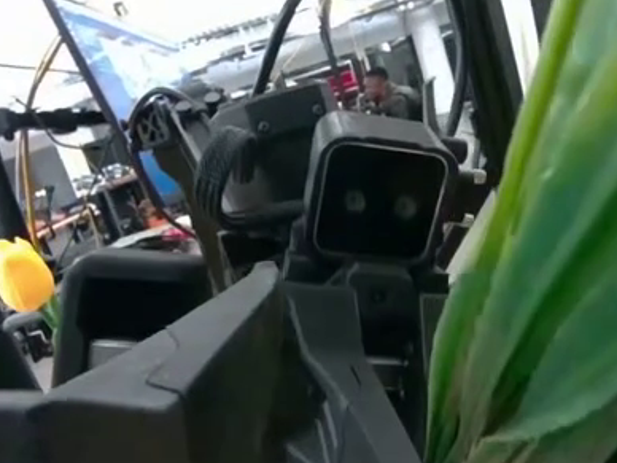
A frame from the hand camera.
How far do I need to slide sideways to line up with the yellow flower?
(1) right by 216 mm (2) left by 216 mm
2

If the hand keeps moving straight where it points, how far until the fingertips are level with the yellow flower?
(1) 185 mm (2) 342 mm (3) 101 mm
1

